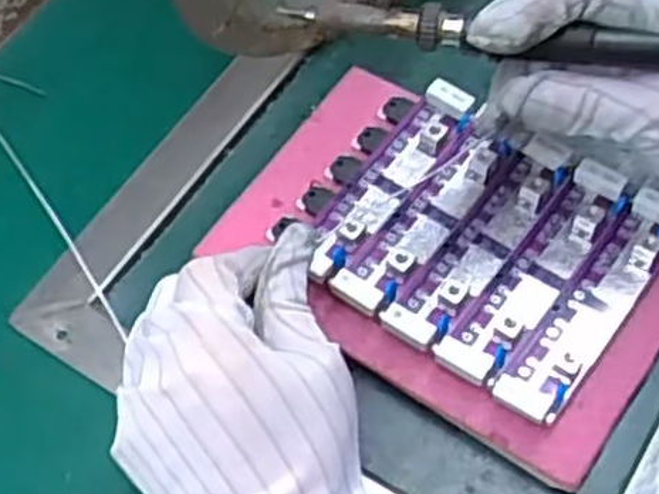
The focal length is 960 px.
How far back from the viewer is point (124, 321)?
1.459ft

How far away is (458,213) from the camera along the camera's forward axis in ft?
1.470

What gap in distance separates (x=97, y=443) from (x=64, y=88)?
0.698 ft

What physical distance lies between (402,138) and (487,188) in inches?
1.92

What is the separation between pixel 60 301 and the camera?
45.0 cm

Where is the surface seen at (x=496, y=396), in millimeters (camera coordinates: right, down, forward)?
(68, 61, 395)

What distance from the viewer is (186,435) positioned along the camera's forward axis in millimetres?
325

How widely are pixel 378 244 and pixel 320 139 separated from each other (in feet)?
0.242

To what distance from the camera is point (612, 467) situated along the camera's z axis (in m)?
0.404

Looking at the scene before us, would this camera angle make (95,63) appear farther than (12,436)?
Yes

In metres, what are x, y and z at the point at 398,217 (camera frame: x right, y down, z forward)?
(0.032, -0.013, 0.446)

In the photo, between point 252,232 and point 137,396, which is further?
point 252,232

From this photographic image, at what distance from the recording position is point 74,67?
0.535m

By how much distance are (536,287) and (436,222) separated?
2.12 inches

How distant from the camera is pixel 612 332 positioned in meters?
0.415

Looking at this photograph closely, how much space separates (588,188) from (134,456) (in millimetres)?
239

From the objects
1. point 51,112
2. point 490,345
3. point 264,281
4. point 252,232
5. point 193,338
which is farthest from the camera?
point 51,112

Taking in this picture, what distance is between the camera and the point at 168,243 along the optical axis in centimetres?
47.3

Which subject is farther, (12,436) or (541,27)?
(12,436)

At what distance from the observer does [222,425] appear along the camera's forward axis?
321 millimetres

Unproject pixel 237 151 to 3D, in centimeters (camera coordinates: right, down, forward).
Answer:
(-4.8, -5.0, 49.6)

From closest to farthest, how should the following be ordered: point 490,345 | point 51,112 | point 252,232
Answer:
point 490,345
point 252,232
point 51,112

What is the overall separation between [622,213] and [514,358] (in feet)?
0.282
